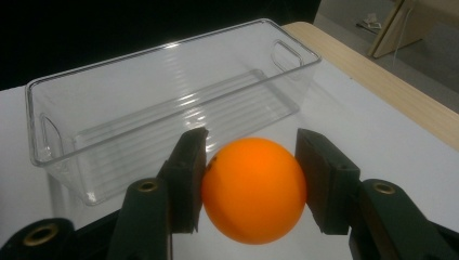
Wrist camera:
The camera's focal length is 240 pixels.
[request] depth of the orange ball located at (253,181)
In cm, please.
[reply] 7.8cm
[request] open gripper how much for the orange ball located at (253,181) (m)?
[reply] 0.037m
